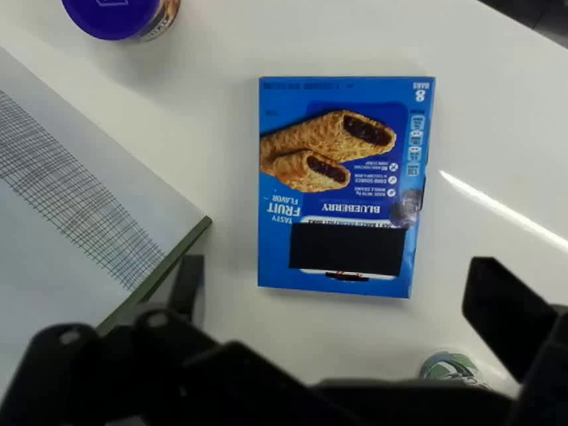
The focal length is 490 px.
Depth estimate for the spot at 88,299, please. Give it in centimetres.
32.0 cm.
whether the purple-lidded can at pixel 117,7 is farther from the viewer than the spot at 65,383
Yes.
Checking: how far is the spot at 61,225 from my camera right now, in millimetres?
344 mm.
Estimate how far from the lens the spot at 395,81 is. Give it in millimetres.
405 mm.
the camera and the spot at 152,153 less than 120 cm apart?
Yes.
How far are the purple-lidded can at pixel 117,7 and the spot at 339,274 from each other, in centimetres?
30.1 cm.
